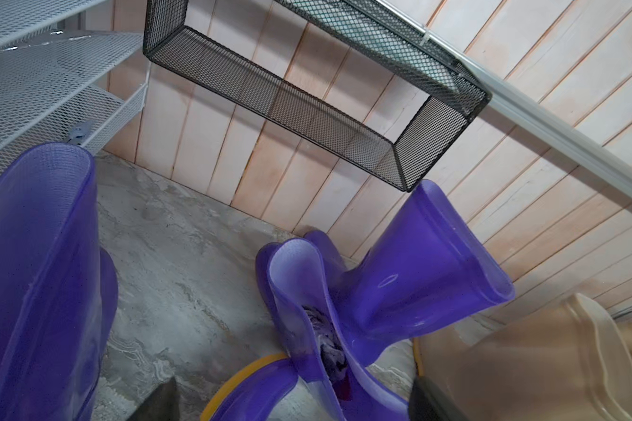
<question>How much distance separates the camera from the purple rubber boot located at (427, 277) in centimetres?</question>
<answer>37.3 centimeters</answer>
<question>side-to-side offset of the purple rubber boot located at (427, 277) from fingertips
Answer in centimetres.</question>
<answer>15.6 centimeters right</answer>
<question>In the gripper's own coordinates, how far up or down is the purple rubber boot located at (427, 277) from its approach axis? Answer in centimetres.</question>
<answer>14.5 centimeters down</answer>
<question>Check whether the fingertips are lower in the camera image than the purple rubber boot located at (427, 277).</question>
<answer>yes</answer>
